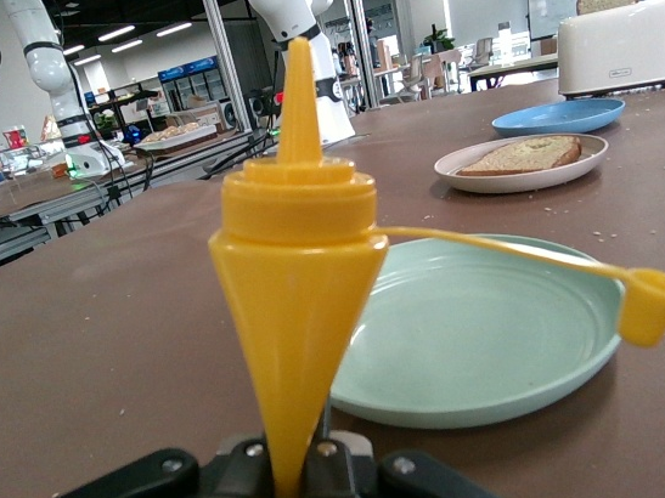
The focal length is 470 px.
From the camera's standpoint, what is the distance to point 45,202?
53.50 inches

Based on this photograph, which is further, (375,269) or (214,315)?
(214,315)

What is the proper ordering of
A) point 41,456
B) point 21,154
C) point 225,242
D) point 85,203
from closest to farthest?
point 225,242 < point 41,456 < point 85,203 < point 21,154

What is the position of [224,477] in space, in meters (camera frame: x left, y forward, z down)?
(0.024, 0.106, 0.052)

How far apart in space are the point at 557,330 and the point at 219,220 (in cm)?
51.6

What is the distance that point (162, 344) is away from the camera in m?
0.364

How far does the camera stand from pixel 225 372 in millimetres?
308

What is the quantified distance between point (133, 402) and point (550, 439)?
241 mm

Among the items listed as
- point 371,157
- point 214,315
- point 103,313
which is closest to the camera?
point 214,315

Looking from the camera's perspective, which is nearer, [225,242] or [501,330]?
[225,242]

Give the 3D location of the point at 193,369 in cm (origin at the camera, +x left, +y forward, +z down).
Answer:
(9.4, 32.0, 8.2)

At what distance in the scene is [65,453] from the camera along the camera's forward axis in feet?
0.870

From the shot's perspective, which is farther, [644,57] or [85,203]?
[85,203]

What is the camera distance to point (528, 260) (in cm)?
32.7

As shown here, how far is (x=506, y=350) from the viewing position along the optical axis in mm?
259

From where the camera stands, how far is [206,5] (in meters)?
1.966

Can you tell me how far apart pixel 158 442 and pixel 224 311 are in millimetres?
147

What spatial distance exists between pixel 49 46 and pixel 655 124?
5.401 ft

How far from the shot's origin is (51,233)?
142.2cm

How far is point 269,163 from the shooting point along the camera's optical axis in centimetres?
10.2

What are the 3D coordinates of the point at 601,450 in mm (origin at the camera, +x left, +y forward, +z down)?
(-111, 192, 83)

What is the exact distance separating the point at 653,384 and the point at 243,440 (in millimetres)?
200
